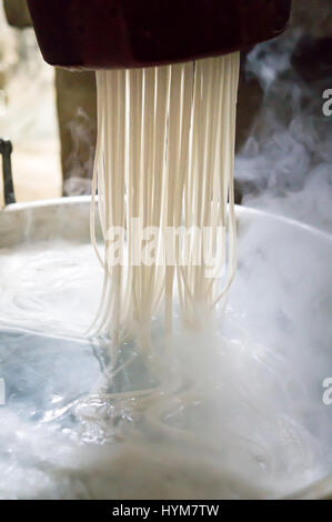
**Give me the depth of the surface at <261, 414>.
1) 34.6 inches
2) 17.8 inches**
1) 34.6 inches

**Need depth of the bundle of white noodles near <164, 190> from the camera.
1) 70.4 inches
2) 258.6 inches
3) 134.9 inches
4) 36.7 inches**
4) 36.7 inches

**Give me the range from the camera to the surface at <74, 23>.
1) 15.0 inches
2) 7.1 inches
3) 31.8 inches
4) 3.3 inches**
3) 31.8 inches

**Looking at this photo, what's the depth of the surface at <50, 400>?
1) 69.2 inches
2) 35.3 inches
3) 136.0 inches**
2) 35.3 inches

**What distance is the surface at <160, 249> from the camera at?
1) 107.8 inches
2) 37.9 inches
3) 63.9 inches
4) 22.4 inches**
2) 37.9 inches

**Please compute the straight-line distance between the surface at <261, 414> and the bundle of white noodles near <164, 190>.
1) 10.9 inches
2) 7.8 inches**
1) 10.9 inches

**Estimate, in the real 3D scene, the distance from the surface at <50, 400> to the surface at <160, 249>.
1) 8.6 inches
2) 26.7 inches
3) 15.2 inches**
1) 8.6 inches

